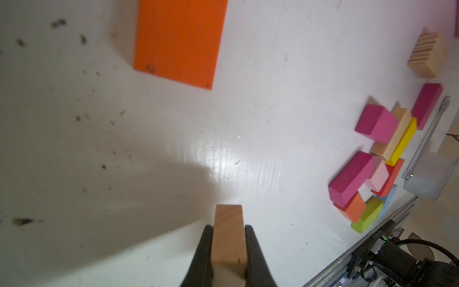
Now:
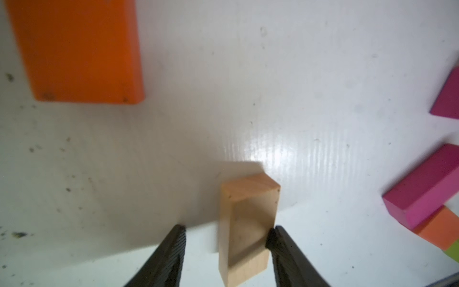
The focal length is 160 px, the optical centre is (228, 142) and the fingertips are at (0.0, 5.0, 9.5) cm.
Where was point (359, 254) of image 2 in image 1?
[310, 232]
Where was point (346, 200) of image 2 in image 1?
[309, 188]
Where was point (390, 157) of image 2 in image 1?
[335, 157]
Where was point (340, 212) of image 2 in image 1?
[305, 197]
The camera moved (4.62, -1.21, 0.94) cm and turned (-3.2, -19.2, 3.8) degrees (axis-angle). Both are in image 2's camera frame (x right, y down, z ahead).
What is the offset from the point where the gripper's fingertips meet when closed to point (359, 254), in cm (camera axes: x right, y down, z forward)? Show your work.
Same point in image 1: (310, 232)
Lens distortion: small
Corrected for the turn = (310, 232) rotated by (3.2, 19.2, -3.8) degrees = (399, 235)
Parallax in x = 399 − 359 = 40 px
Pixels from centre = 399 − 228 = 171 px
Depth = (focal length × move right − pixels from centre × move ahead) ÷ parallax = (160 × 4.62 − 171 × 0.94) ÷ 40 = (739.2 − 160.74) ÷ 40 = 578.46 ÷ 40 = 14.5 cm
Right of the camera ≈ 11.9 cm
Down from the camera ≈ 9.5 cm
From the fingertips = (right, down, depth) − fingertips = (11.9, 9.5, 14.5) − (0.0, 5.0, 9.5) = (11.9, 4.5, 5.0) cm
If I closed now, would that point be between the fingertips? no
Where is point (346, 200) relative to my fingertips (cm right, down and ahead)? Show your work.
Same point in image 1: (309, 188)
Lens distortion: small
Corrected for the turn = (309, 188) rotated by (3.2, 19.2, -3.8) degrees = (395, 181)
Parallax in x = 395 − 346 = 49 px
Pixels from centre = 395 − 228 = 167 px
Depth = (focal length × move right − pixels from centre × move ahead) ÷ parallax = (160 × 4.62 − 167 × 0.94) ÷ 49 = (739.2 − 156.98) ÷ 49 = 582.22 ÷ 49 = 11.9 cm
Right of the camera ≈ 8.8 cm
Down from the camera ≈ 4.0 cm
From the fingertips = (right, down, depth) − fingertips = (8.8, 4.0, 11.9) − (0.0, 5.0, 9.5) = (8.8, -1.0, 2.4) cm
If I closed now, would that point be between the fingertips? no
